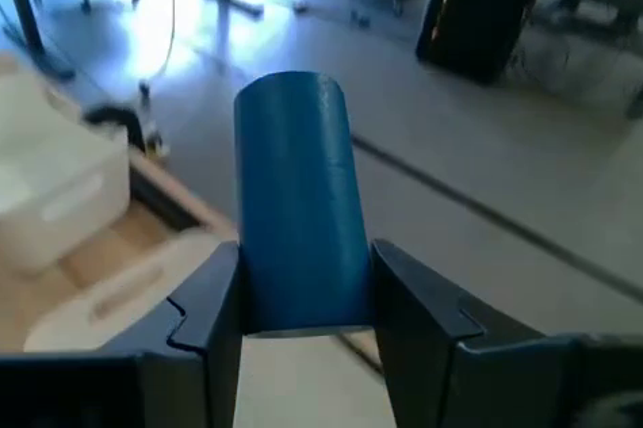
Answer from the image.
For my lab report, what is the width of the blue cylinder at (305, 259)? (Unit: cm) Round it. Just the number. 3
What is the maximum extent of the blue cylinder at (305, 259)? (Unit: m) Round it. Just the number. 0.06
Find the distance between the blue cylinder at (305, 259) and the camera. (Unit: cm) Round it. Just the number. 9
